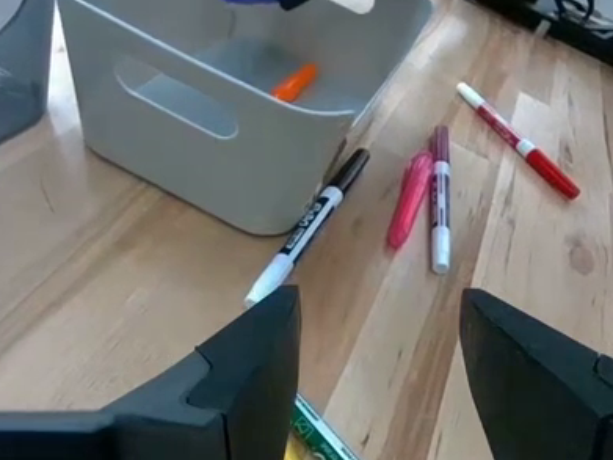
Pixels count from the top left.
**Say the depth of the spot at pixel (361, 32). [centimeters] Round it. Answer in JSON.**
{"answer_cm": 36}

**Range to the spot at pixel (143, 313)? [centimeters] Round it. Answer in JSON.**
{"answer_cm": 23}

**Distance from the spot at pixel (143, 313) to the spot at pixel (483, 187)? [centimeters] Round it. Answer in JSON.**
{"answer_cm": 27}

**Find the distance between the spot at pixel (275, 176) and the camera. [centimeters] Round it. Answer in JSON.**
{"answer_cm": 23}

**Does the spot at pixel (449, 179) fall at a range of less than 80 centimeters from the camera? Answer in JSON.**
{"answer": true}

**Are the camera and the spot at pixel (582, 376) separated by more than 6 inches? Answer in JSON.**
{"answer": false}

